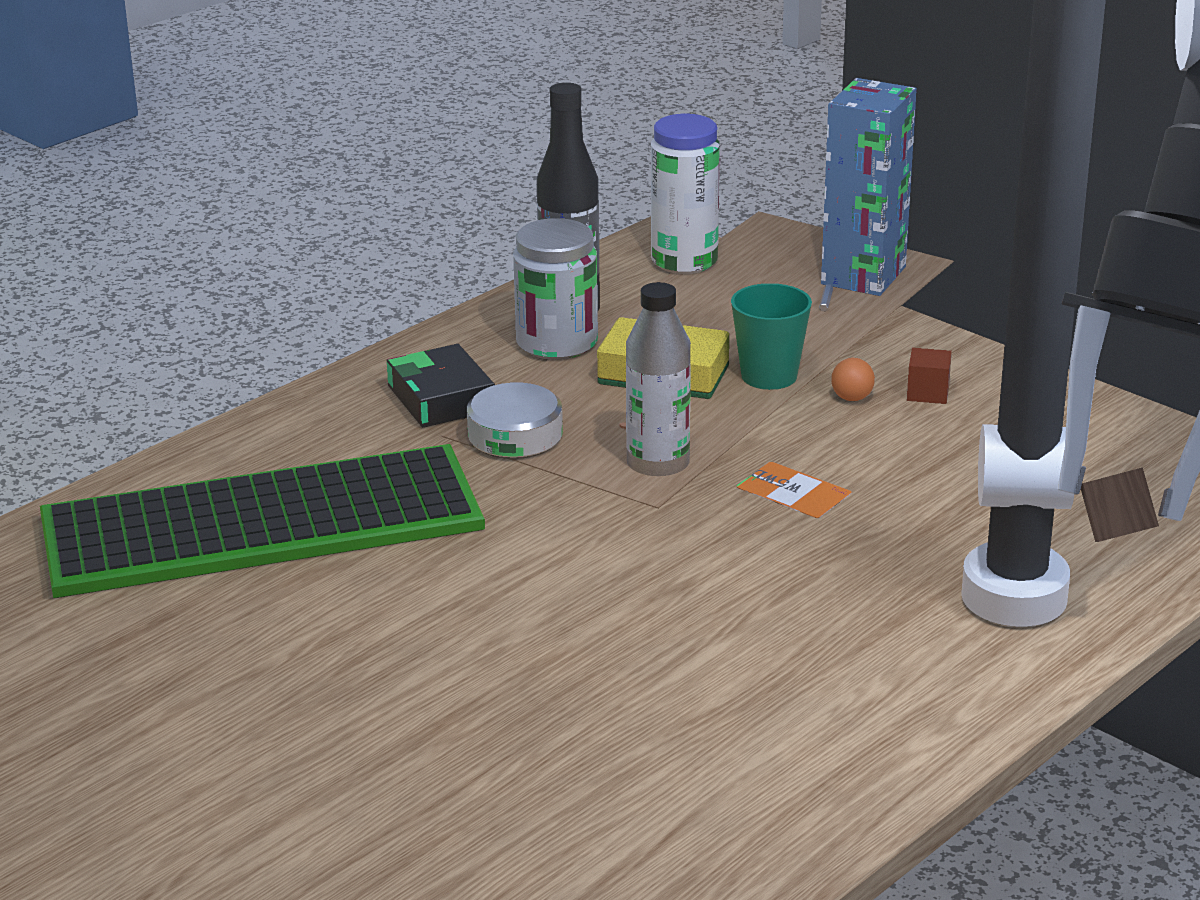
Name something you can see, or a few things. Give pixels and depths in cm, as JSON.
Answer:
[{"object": "box", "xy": [436, 383], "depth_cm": 213.4}, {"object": "cube", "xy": [929, 375], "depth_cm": 214.1}]

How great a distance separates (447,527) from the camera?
196.2cm

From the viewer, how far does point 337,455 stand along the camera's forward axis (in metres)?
2.085

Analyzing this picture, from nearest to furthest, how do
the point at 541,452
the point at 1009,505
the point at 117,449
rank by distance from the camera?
the point at 1009,505
the point at 541,452
the point at 117,449

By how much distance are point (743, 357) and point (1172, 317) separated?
35.53 inches

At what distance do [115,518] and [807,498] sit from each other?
587mm

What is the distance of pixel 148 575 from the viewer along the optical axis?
6.249 ft

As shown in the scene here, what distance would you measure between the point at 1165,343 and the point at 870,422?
554 mm

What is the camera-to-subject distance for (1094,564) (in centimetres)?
191.9

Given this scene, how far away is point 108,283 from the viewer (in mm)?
3893

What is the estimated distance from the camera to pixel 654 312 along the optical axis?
1981 mm

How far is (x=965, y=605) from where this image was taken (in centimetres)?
187.0

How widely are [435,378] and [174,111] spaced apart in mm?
2561

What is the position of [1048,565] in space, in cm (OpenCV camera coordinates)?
(35.4, 9.1, 184.8)

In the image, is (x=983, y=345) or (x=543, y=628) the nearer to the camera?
(x=543, y=628)

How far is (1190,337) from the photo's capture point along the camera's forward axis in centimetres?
250.5

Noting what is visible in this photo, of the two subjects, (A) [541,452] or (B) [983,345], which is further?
(B) [983,345]

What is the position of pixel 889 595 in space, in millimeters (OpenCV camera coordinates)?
(233, 117, 1883)
